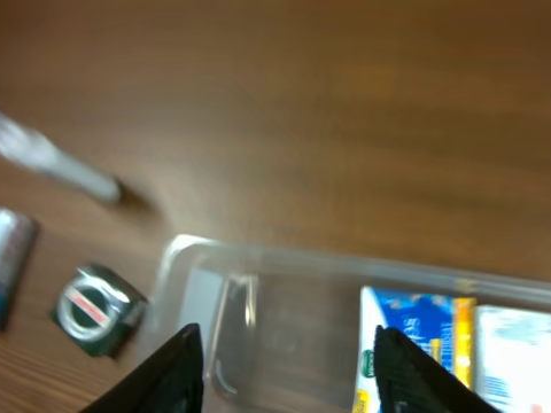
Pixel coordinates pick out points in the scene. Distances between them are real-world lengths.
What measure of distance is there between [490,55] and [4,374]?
1.884 feet

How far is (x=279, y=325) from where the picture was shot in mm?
328

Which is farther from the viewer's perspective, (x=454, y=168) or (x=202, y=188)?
(x=202, y=188)

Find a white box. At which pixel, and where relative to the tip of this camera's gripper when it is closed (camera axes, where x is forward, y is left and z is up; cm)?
[537,356], offset (14.2, -16.9, -6.6)

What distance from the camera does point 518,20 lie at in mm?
357

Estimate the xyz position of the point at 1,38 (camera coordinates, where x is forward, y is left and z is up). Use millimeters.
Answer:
(539, 382, 235)

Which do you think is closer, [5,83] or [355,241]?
[355,241]

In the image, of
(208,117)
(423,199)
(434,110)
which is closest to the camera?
(423,199)

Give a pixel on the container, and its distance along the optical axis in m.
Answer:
(234,288), 0.348 m

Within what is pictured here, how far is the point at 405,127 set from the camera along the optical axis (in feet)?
1.159

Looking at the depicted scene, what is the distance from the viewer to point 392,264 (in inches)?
12.54

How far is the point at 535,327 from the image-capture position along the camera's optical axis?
242mm

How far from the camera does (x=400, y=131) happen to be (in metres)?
0.353

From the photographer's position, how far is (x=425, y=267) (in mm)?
310

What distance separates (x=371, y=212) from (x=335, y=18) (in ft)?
0.753

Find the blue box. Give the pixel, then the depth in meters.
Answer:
(429, 317), 0.266 meters

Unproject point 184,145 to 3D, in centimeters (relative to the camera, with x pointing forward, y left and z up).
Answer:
(41.1, 9.8, 6.7)

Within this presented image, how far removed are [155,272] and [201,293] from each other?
9.2 cm

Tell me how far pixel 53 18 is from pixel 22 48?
0.058 metres

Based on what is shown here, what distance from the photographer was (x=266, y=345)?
0.326 m

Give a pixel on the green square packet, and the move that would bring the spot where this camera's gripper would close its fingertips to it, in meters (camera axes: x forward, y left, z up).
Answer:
[99, 309], offset (0.254, 0.166, -0.059)
